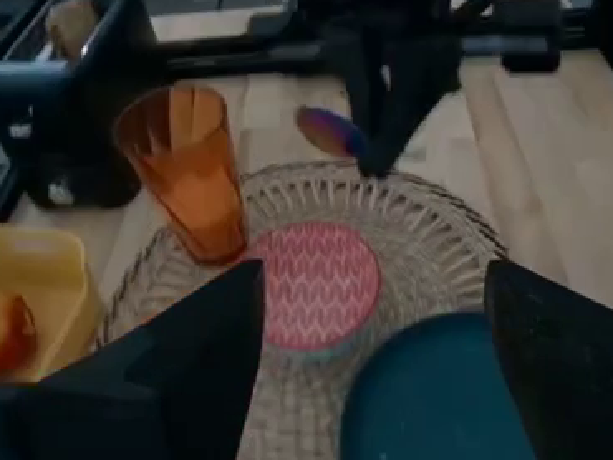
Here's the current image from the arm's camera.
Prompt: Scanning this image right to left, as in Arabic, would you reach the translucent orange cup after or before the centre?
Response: after

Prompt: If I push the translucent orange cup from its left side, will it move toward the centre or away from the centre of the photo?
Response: toward the centre

